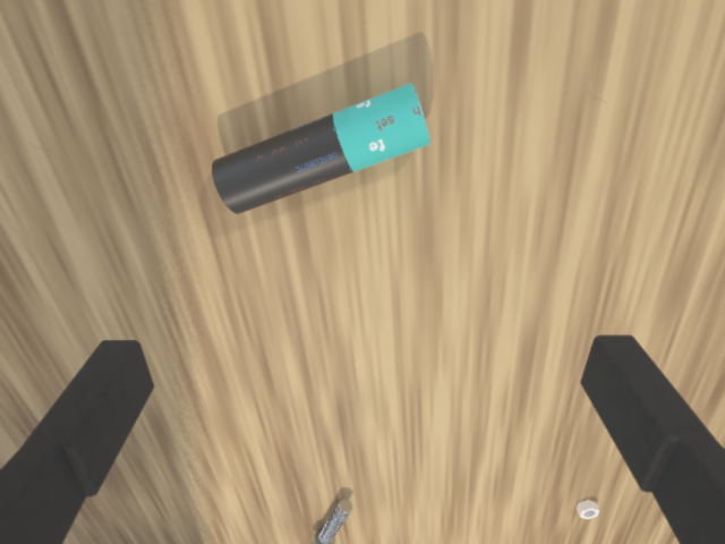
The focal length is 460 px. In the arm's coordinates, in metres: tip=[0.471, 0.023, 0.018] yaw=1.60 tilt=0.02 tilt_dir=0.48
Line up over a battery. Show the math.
Battery: at (322, 150)
Spot straight below the gripper: (362, 211)
Error right in the image ≈ -0.011 m
Error up in the image ≈ 0.027 m
Image right, in the arm's axes = (cos(yaw), sin(yaw)) = (cos(1.60), sin(1.60)) = (-0.029, 1.000)
Image up, in the arm's axes = (-sin(yaw), cos(yaw)) = (-1.000, -0.029)
Move = error right × image right + error up × image up = -0.011 × (-0.029, 1.000) + 0.027 × (-1.000, -0.029) = (-0.027, -0.012) m
New position = tip + move = (0.471, 0.023) + (-0.027, -0.012) = (0.444, 0.011) m
Length of the move = √((-0.027)² + (-0.012)²) = 0.030 m
Lined up before the move (within 0.02 m)? 0.030 ≥ 0.02, so no
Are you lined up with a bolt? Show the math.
Bolt: at (333, 524)
Spot straight below the gripper: (362, 211)
Error right in the image ≈ -0.017 m
Error up in the image ≈ -0.182 m
Image right, in the arm's axes = (cos(yaw), sin(yaw)) = (cos(1.60), sin(1.60)) = (-0.029, 1.000)
Image up, in the arm's axes = (-sin(yaw), cos(yaw)) = (-1.000, -0.029)
Move = error right × image right + error up × image up = -0.017 × (-0.029, 1.000) + (-0.182) × (-1.000, -0.029) = (0.182, -0.012) m
New position = tip + move = (0.471, 0.023) + (0.182, -0.012) = (0.653, 0.011) m
Length of the move = √(0.182² + (-0.012)²) = 0.182 m
Lined up (within 0.02 m)? 0.182 ≥ 0.02, so no
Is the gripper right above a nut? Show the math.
Nut: at (587, 509)
Spot straight below the gripper: (362, 211)
Error right in the image ≈ 0.122 m
Error up in the image ≈ -0.178 m
Image right, in the arm's axes = (cos(yaw), sin(yaw)) = (cos(1.60), sin(1.60)) = (-0.029, 1.000)
Image up, in the arm's axes = (-sin(yaw), cos(yaw)) = (-1.000, -0.029)
Move = error right × image right + error up × image up = 0.122 × (-0.029, 1.000) + (-0.178) × (-1.000, -0.029) = (0.174, 0.127) m
New position = tip + move = (0.471, 0.023) + (0.174, 0.127) = (0.645, 0.150) m
Length of the move = √(0.174² + 0.127²) = 0.215 m
Lined up (within 0.02 m)? 0.215 ≥ 0.02, so no
